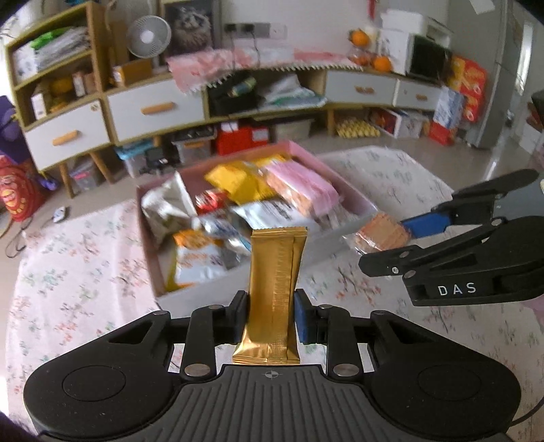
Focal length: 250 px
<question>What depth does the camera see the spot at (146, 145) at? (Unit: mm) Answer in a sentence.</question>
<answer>Relative to the camera, the spot at (146, 145) sits at a depth of 909 millimeters.</answer>
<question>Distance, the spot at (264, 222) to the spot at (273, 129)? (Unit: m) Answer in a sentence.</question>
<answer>The vector from the spot at (264, 222) to the spot at (273, 129) has a length of 0.982 meters.</answer>
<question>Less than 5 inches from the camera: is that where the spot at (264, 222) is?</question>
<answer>No</answer>
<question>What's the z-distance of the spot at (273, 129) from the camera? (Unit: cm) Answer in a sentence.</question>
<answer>The distance from the camera to the spot at (273, 129) is 110.6 centimeters.</answer>
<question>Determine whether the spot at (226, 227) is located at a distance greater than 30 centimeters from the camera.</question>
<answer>No</answer>
